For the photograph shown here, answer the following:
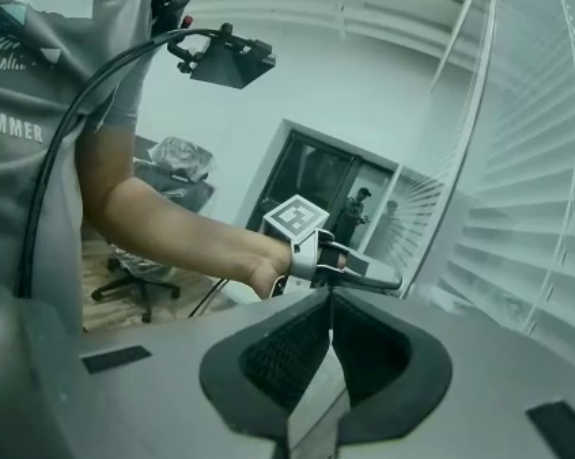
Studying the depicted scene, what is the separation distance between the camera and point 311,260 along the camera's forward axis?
225 millimetres

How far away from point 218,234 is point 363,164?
1660 mm

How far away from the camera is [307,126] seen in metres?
1.609

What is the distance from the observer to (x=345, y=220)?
68.17 inches

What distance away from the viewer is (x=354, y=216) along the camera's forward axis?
169.4 cm

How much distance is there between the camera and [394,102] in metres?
1.311

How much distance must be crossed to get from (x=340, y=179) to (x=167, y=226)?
1652 millimetres

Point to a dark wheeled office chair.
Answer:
[131, 277]

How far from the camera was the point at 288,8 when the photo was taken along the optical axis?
1.270 meters

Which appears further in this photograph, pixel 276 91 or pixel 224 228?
pixel 276 91

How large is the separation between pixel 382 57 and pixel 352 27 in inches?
15.28

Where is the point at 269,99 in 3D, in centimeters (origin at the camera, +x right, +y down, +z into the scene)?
(-21.1, -120.9, 172.3)

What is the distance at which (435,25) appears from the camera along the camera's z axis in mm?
852

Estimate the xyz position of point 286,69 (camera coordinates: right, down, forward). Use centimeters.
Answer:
(-7.7, -152.8, 164.2)

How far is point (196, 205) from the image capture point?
116.9 centimetres

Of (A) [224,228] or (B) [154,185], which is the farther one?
(B) [154,185]

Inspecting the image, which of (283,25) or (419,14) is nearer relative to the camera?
(419,14)

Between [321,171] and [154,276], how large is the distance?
149.9 centimetres
